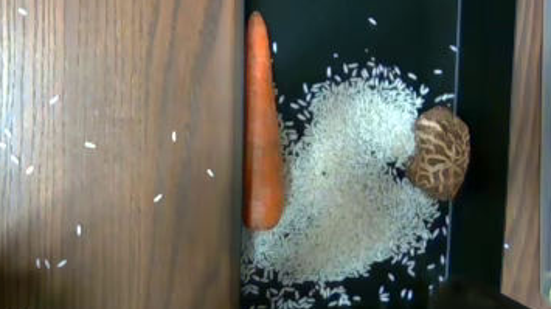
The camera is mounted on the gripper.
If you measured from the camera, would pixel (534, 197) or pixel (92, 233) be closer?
pixel (92, 233)
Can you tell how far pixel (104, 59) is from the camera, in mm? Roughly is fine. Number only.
295
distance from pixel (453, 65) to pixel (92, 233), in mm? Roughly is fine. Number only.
276
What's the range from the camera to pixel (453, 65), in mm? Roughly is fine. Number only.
381
